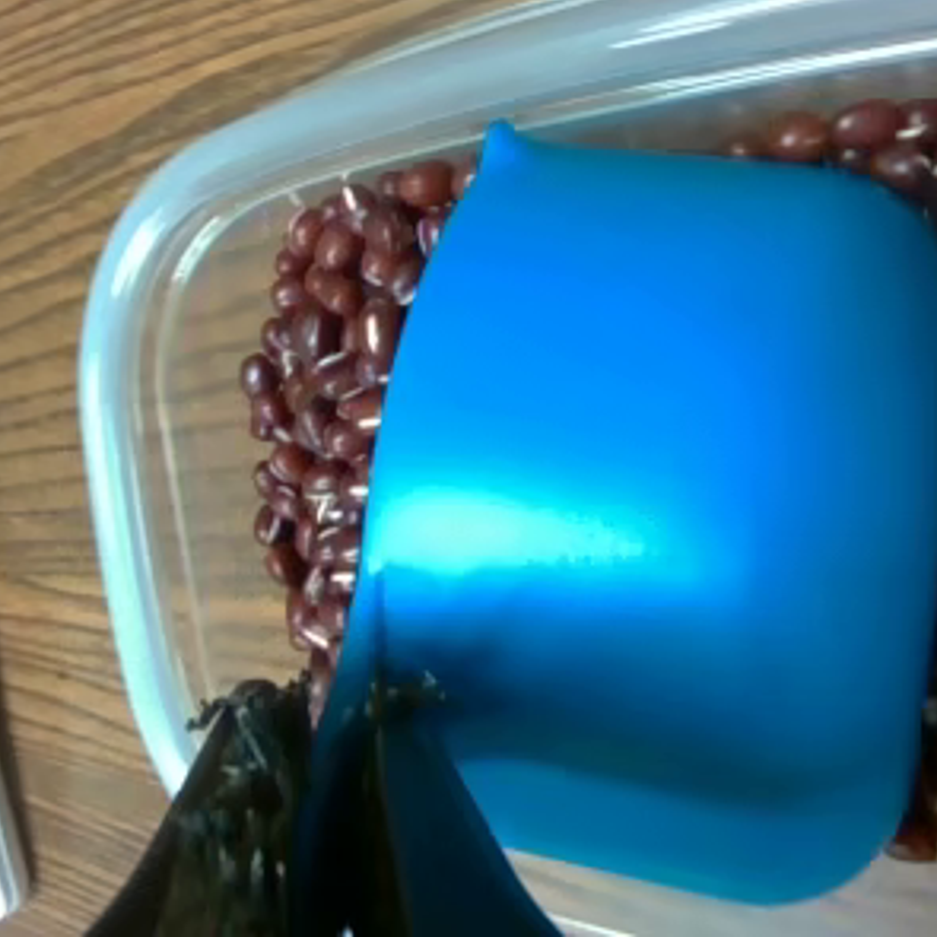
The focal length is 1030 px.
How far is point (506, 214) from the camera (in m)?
0.103
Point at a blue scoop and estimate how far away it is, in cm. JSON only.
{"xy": [662, 471], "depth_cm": 8.8}
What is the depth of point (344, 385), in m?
0.135
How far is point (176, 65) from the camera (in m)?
0.228
